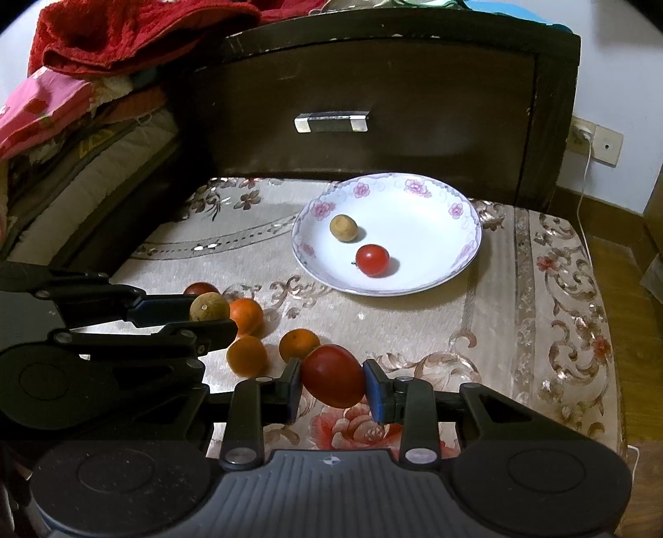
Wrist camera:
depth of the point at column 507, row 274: 10 in.
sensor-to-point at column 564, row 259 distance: 10 in.
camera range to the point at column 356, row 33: 9 in.
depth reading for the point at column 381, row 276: 11 in.
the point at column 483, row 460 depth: 2 in.
